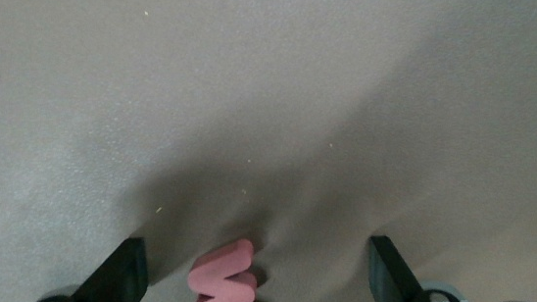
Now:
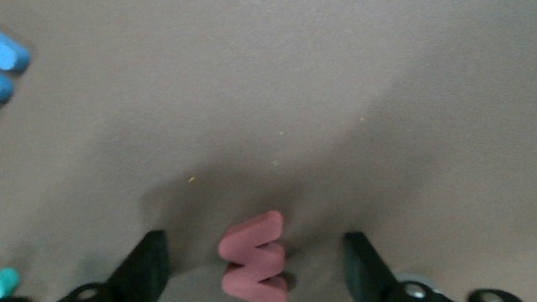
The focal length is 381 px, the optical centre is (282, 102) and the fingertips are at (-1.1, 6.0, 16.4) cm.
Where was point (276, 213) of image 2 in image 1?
[246, 242]
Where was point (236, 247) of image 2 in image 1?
[205, 279]
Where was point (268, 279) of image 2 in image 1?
out of view
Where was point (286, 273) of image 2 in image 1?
[258, 301]
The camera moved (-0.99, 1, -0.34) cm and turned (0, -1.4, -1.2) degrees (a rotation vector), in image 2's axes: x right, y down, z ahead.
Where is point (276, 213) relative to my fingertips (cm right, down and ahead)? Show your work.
In image 1: (246, 242)
Lens distortion: small
Corrected for the turn = (246, 242) rotated by (0, 1.4, 1.2) degrees = (252, 241)
Disparity in y = 241 − 213 = 28 px
Pixels from centre = 241 − 102 = 139 px
Depth = (focal length × move down − pixels from centre × move ahead) / disparity = (381 × 1 − 139 × (-0.34)) / 28 = (381 − (-47.26)) / 28 = 428.26 / 28 = 15.3 cm
Right of the camera = (x − centre x) × depth / focal length = (276 − 282) × 15.3 / 381 = -0.2 cm
Down from the camera = (y − centre y) × depth / focal length = (213 − 102) × 15.3 / 381 = 4.5 cm
From the fingertips = (right, down, depth) − fingertips = (-0.2, 4.5, 15.3) − (-1.1, 6.0, 16.4) = (0.9, -1.5, -1.1) cm
Would the fingertips close on that exact spot? maybe
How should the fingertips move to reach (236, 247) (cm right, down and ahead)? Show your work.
In image 1: (205, 279)
Lens distortion: small
Corrected for the turn = (205, 279) rotated by (0, 1.4, 1.2) degrees = (211, 277)
Disparity in y = 277 − 247 = 30 px
Pixels from centre = 277 − 102 = 175 px
Depth = (focal length × move down − pixels from centre × move ahead) / disparity = (381 × 1 − 175 × (-0.34)) / 30 = (381 − (-59.5)) / 30 = 440.5 / 30 = 14.7 cm
Right of the camera = (x − centre x) × depth / focal length = (236 − 282) × 14.7 / 381 = -1.8 cm
Down from the camera = (y − centre y) × depth / focal length = (247 − 102) × 14.7 / 381 = 5.6 cm
From the fingertips = (right, down, depth) − fingertips = (-1.8, 5.6, 14.7) − (-1.1, 6.0, 16.4) = (-0.7, -0.4, -1.7) cm
Would the fingertips close on that exact spot? yes
